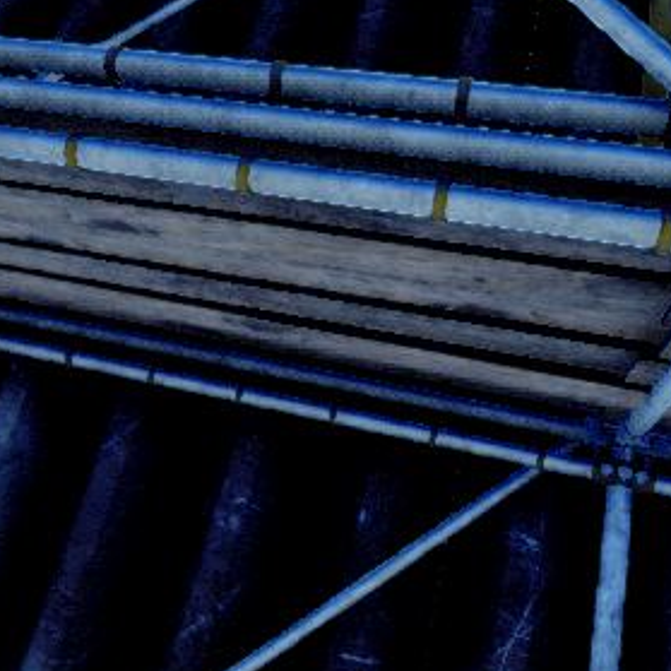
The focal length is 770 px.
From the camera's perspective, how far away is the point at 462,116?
138 centimetres

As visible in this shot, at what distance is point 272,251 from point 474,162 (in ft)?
2.59

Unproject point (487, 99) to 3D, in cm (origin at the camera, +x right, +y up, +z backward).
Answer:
(26, 42, -136)

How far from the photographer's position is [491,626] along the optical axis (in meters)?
2.57

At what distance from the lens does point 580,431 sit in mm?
2620

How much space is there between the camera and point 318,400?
3.03 meters

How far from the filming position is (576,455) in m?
2.81

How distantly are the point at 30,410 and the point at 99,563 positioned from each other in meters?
0.69

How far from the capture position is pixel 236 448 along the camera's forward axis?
2857 mm

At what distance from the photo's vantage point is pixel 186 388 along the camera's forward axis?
2.83 metres

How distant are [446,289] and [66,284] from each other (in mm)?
1330

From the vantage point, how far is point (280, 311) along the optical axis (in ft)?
7.86

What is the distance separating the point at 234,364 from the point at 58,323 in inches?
29.4

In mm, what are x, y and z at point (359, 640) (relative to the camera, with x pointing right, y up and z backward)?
(63, -974, -2578)

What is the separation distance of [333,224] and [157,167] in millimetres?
546

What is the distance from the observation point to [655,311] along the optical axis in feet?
6.08

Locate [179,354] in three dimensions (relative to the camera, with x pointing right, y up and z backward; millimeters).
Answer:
(-603, -63, -2885)

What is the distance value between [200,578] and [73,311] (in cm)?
124
